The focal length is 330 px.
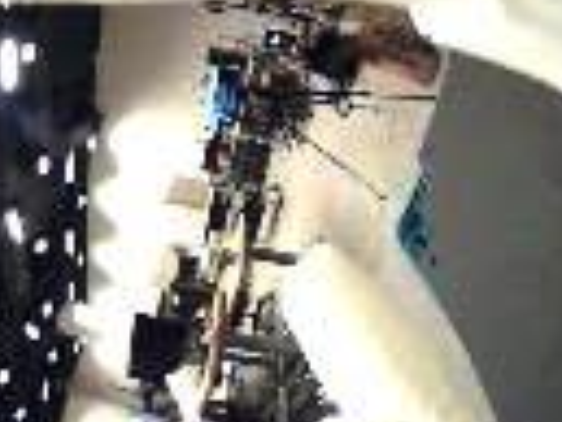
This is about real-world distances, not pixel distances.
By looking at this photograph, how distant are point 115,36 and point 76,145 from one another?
82.70 inches

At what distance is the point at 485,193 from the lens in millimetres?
303

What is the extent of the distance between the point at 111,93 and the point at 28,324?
454.6cm

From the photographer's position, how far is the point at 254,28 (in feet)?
15.010

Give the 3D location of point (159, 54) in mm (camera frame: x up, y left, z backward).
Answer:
(2569, 1943, -4795)

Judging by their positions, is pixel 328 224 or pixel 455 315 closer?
pixel 455 315

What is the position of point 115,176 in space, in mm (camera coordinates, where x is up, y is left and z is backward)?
(569, 3045, -5654)

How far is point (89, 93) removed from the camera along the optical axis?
495.8cm

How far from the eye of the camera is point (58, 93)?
4.115 meters

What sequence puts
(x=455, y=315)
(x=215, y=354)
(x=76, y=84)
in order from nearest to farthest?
(x=455, y=315)
(x=215, y=354)
(x=76, y=84)

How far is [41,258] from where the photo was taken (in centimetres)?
491.0

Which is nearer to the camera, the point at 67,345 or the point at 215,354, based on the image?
the point at 215,354

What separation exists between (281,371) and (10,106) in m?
4.400

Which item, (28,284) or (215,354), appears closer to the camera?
(215,354)

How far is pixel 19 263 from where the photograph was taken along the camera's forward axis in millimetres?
4236

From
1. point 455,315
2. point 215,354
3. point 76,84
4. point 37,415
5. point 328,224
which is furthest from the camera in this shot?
point 37,415

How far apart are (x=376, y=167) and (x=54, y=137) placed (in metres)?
4.757

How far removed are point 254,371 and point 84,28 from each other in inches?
222.75

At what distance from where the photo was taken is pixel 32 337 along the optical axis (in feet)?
16.389

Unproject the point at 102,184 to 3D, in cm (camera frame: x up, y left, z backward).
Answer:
(40.0, 336.4, -572.9)

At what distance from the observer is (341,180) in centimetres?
261.7

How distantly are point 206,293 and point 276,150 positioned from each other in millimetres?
3143

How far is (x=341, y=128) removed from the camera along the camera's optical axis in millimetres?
2754
